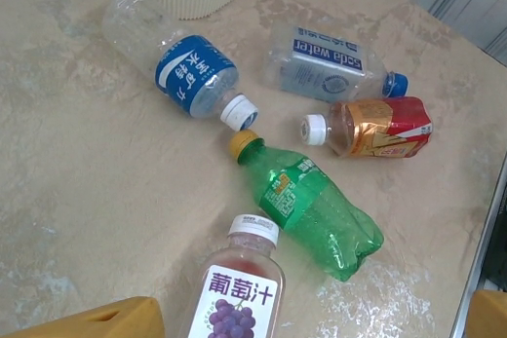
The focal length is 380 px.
- Tell me whether the blue-labelled bottle @ (178, 58) is left or right of the green bottle @ (293, 192) in the image.
- left
- If you start at the green bottle @ (293, 192) and move toward the blue-labelled bottle @ (178, 58) in the picture, do you go down or up?
- up
